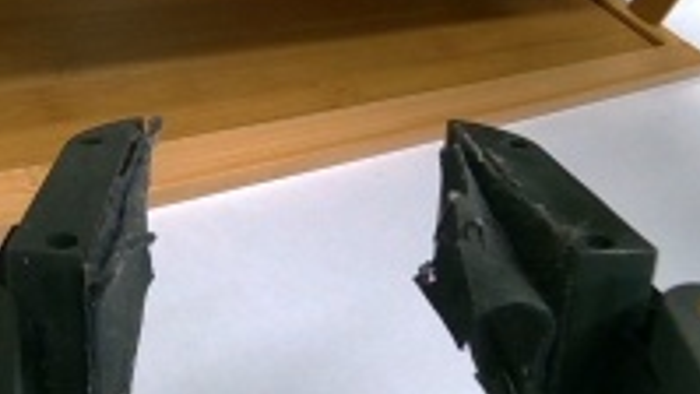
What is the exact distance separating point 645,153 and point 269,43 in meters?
0.182

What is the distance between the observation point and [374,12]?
1.228 ft

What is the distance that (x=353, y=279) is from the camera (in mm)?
250

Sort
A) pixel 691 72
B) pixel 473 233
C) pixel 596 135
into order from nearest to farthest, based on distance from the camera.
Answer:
pixel 473 233, pixel 596 135, pixel 691 72

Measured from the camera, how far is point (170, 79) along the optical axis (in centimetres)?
28.2

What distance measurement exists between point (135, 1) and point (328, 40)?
0.087m

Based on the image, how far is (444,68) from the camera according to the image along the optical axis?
358 mm

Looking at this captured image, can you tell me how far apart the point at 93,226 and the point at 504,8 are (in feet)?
1.250

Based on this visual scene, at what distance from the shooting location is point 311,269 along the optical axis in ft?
0.809

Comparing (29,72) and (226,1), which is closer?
(29,72)

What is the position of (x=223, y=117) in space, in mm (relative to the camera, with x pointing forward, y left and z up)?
(278, 47, 29)

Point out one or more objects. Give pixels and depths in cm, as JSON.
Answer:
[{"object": "bare bottom shelf", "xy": [156, 1], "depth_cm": 31.6}]

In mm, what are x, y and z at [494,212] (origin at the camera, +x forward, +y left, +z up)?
(97, -17, -2)

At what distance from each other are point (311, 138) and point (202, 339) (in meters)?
0.095

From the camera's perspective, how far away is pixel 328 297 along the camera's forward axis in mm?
242

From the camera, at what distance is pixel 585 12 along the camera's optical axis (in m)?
0.457

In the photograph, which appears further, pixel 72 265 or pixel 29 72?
pixel 29 72

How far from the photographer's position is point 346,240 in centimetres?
26.2
